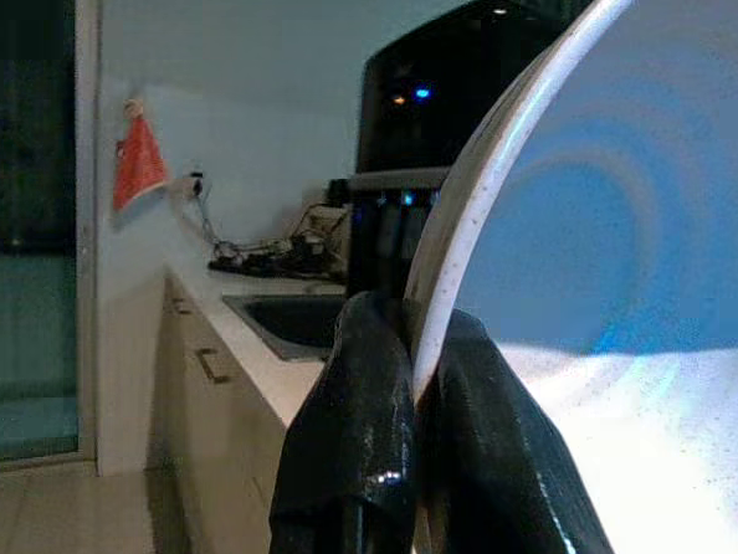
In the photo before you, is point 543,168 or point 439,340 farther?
point 543,168

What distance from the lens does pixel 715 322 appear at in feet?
0.513

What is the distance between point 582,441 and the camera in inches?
5.84

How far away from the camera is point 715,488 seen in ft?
0.494

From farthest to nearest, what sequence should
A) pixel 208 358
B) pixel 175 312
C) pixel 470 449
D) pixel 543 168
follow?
pixel 175 312 > pixel 208 358 > pixel 543 168 > pixel 470 449

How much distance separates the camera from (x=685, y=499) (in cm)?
15.0

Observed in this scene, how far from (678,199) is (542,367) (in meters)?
0.060

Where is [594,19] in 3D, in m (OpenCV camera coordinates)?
(0.030, -0.034, 0.067)

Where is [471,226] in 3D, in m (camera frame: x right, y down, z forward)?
(0.013, -0.007, 0.068)

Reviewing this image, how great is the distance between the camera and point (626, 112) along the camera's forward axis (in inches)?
4.79

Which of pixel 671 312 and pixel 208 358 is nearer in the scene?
pixel 671 312

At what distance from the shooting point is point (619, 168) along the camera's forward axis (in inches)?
5.26

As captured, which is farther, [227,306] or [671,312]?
[227,306]

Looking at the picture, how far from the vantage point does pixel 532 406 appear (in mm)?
67

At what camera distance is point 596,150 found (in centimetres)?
12.8

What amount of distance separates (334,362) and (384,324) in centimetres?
1.0

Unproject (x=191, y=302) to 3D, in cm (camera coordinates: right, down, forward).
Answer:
(-37.9, 5.4, 108.3)

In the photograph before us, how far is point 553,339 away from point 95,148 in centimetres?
146.9

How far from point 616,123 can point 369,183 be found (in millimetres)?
647

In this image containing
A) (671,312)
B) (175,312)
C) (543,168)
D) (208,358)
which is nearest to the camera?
(543,168)

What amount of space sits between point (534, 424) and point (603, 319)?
0.333ft

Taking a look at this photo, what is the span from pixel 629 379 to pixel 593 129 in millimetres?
79

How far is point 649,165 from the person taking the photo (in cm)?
13.5
